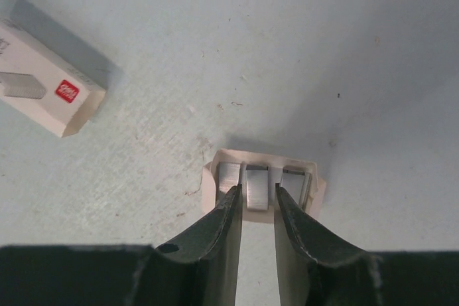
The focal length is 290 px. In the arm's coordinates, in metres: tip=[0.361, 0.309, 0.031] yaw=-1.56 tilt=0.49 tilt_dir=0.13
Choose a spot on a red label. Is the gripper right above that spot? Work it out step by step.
Red label: at (67, 91)
Spot straight below the gripper: (258, 182)
Offset right in the picture ≈ -0.088 m
Offset up in the picture ≈ 0.052 m
Picture right, in the arm's axes = (cos(yaw), sin(yaw)) = (cos(-1.56), sin(-1.56)) = (0.011, -1.000)
Picture up, in the arm's axes = (-sin(yaw), cos(yaw)) = (1.000, 0.011)
Move = offset right * picture right + offset up * picture up = -0.088 * (0.011, -1.000) + 0.052 * (1.000, 0.011) = (0.051, 0.089) m
New position = tip + move = (0.361, 0.309) + (0.051, 0.089) = (0.412, 0.398) m
Length of the move = sqrt(0.051^2 + 0.089^2) = 0.103 m
Lined up (within 0.02 m)? 0.103 >= 0.02, so no
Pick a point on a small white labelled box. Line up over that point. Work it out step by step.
Small white labelled box: at (24, 73)
Spot straight below the gripper: (258, 182)
Offset right in the picture ≈ -0.104 m
Offset up in the picture ≈ 0.060 m
Picture right, in the arm's axes = (cos(yaw), sin(yaw)) = (cos(-1.56), sin(-1.56)) = (0.011, -1.000)
Picture up, in the arm's axes = (-sin(yaw), cos(yaw)) = (1.000, 0.011)
Move = offset right * picture right + offset up * picture up = -0.104 * (0.011, -1.000) + 0.060 * (1.000, 0.011) = (0.059, 0.105) m
New position = tip + move = (0.361, 0.309) + (0.059, 0.105) = (0.420, 0.414) m
Length of the move = sqrt(0.059^2 + 0.105^2) = 0.120 m
Already lined up (within 0.02 m)? 0.120 >= 0.02, so no
